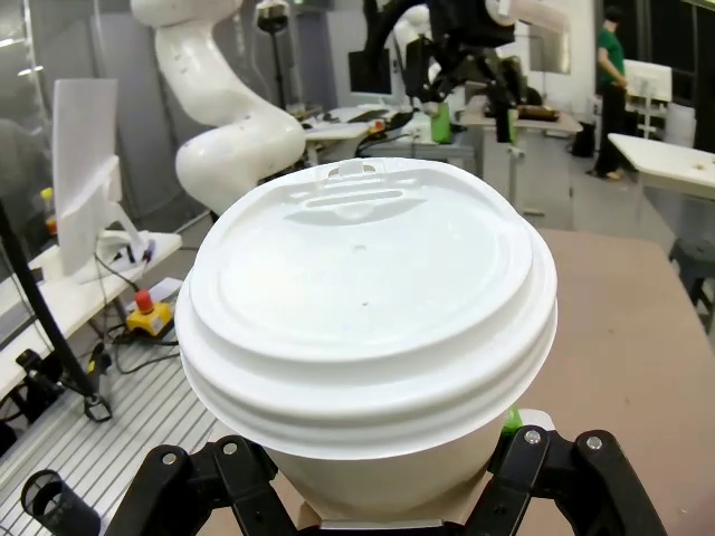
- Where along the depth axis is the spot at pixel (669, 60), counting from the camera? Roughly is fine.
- around 387 cm
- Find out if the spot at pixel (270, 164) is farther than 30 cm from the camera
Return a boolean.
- true
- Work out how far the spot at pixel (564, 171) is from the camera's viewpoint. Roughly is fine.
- around 367 cm
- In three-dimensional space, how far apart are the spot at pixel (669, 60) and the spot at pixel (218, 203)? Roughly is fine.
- around 634 cm
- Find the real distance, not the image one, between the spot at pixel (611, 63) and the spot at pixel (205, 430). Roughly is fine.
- around 432 cm
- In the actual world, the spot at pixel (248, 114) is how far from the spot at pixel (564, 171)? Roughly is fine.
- around 386 cm
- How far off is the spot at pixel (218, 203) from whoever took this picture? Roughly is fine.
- around 65 cm
